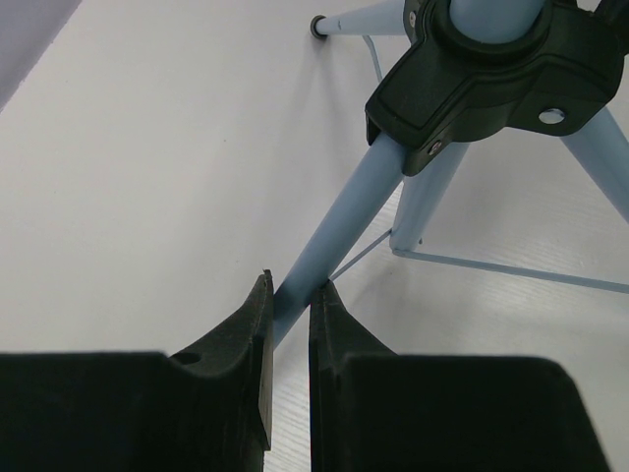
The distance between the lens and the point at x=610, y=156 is 11.1 cm.
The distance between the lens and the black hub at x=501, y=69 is 8.7 cm.
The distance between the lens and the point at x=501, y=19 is 8.3 cm.
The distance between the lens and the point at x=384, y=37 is 37.5 cm.
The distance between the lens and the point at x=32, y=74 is 41.0 cm.
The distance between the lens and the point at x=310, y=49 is 38.1 cm.
